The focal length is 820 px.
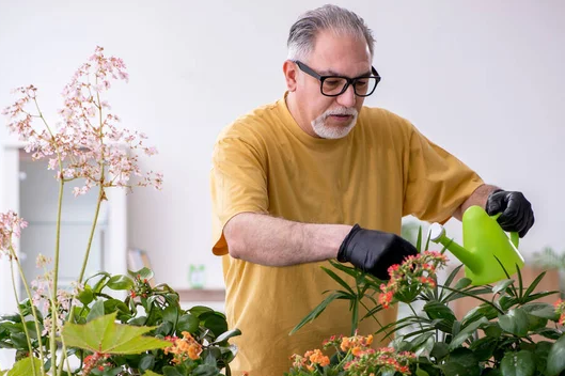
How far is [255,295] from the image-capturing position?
1833 mm

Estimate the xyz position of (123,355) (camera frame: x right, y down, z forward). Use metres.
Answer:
(-0.19, 0.20, 0.96)

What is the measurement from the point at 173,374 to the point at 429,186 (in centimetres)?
128

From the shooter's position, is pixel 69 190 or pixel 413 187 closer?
pixel 413 187

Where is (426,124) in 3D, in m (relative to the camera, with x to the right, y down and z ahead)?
(0.91, -0.40, 5.16)

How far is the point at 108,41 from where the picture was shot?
510 cm

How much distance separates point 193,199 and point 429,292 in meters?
4.11

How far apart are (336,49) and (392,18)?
3.54 metres

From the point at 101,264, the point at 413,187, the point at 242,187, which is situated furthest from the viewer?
the point at 101,264

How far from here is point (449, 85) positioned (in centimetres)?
517

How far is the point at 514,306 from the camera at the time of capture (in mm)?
948

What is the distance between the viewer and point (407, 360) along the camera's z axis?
834 mm

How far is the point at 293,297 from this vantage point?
71.6 inches

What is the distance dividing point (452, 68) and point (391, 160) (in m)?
3.35

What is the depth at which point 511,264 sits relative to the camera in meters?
1.36

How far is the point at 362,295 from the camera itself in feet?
3.68

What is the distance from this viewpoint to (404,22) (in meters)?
5.18

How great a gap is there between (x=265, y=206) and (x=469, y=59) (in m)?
3.83

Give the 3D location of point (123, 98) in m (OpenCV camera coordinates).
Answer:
(-0.99, -0.55, 5.06)

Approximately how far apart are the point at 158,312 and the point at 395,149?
3.69 ft

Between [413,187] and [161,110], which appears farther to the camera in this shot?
[161,110]

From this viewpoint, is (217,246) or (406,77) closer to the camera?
(217,246)

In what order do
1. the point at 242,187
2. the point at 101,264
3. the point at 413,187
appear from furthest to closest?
the point at 101,264
the point at 413,187
the point at 242,187
